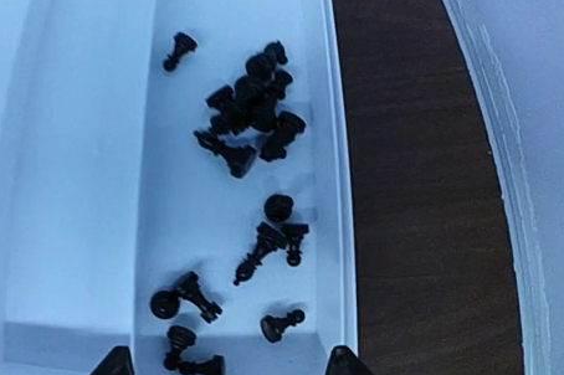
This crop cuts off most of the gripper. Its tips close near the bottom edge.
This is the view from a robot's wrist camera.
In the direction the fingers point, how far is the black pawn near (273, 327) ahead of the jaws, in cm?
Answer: 9.0 centimeters
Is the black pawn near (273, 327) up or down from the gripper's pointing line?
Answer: down
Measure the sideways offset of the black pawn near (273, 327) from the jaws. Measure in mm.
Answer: right: 25 millimeters
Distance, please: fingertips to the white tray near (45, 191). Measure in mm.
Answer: 175 millimeters
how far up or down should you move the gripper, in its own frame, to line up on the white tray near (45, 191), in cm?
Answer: down: 3.1 centimeters
